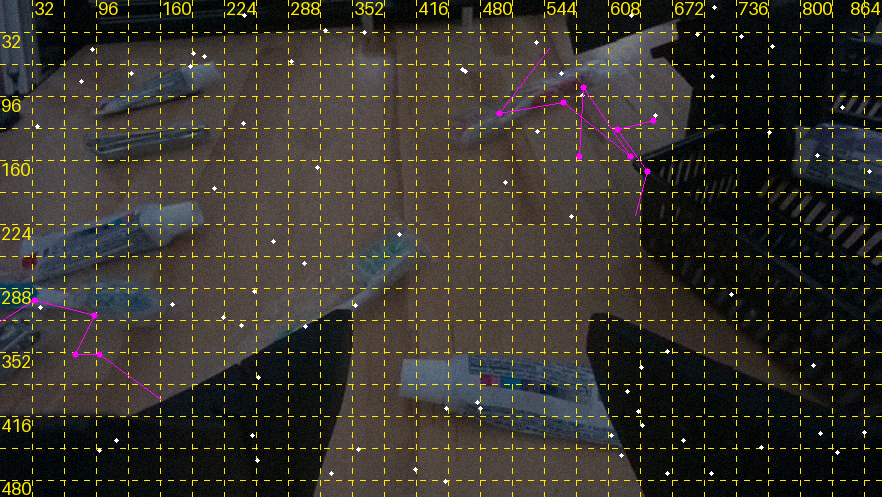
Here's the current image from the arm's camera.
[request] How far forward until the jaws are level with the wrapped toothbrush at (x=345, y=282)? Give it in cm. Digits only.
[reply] 11.3
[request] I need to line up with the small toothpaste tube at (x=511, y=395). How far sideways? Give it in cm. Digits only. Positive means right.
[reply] +1.8
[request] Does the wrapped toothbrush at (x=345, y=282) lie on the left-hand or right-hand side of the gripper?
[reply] left
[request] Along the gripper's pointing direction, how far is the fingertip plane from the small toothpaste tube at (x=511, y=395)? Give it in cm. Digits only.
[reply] 4.7
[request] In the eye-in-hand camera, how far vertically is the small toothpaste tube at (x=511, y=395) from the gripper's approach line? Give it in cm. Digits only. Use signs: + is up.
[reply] -5.7
